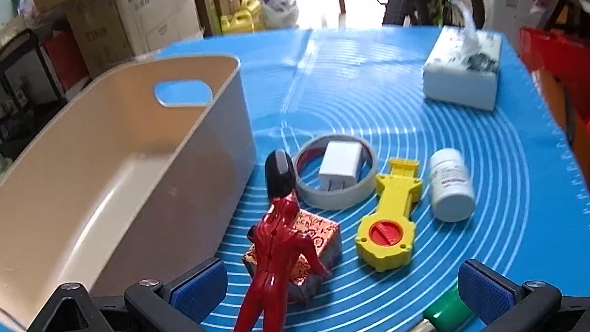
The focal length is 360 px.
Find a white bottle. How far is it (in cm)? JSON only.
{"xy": [452, 180], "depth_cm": 29.2}
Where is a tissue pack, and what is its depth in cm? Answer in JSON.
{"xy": [464, 71], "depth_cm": 39.5}
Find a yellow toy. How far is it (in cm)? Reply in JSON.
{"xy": [391, 212], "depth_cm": 29.1}
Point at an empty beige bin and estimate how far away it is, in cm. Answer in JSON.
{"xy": [234, 90], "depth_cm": 29.5}
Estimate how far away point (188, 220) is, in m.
0.239
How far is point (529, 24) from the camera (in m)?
1.148
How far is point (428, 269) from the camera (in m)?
0.278
